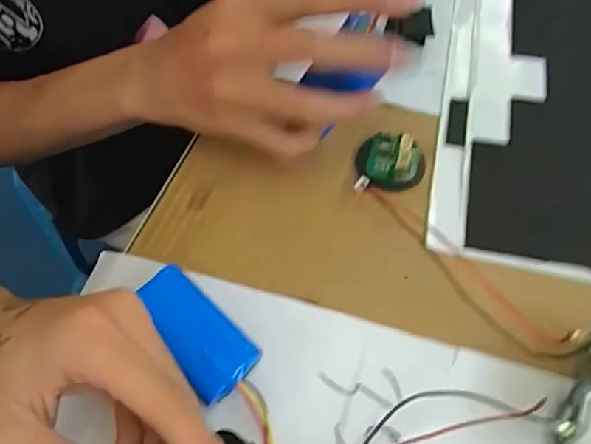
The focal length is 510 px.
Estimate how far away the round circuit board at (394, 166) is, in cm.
28.7
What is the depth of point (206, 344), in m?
0.241
